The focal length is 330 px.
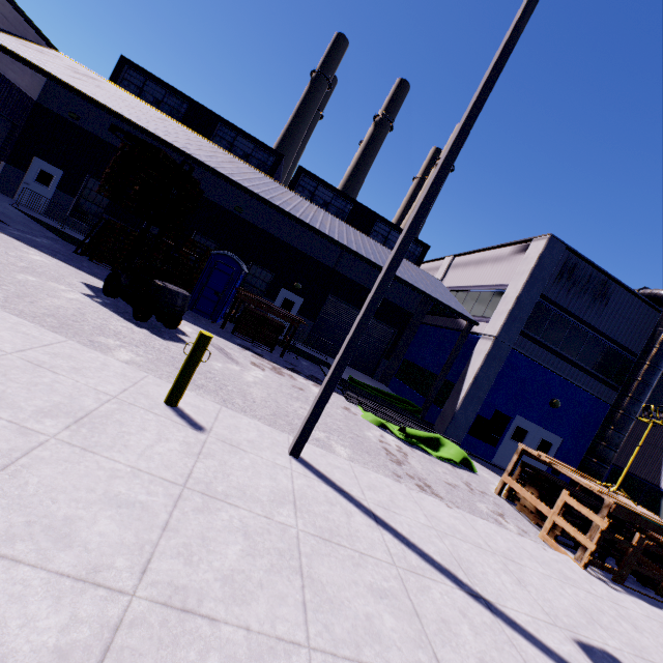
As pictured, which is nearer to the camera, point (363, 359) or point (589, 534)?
point (589, 534)

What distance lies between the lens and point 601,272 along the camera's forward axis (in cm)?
1515

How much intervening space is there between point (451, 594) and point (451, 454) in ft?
26.4

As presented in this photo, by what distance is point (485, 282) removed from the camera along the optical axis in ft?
57.5

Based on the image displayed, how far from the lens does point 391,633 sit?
293cm

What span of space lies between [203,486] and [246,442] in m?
1.43

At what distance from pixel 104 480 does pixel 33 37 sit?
22.7 meters

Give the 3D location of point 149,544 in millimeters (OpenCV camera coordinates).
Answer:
(-1414, 1656, 2578)

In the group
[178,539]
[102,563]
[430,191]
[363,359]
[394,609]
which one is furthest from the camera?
[363,359]

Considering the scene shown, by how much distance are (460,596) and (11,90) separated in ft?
81.7

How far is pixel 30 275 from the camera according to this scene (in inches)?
314

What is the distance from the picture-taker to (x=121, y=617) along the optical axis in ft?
6.61

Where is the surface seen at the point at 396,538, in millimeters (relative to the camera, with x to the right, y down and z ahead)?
(882, 2815, 4516)

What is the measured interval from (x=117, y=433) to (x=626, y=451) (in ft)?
66.6

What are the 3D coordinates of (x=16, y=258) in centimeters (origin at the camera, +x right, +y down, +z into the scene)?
(-827, -191, 869)

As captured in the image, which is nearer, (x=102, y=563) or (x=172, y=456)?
(x=102, y=563)

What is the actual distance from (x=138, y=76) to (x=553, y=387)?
95.6 ft

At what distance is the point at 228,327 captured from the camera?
49.1 ft

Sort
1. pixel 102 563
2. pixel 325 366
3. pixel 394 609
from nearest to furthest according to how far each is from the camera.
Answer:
pixel 102 563 < pixel 394 609 < pixel 325 366

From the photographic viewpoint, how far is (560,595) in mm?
5395

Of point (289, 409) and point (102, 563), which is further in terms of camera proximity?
point (289, 409)

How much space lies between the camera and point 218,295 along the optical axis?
14086mm

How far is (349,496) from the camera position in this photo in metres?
4.98
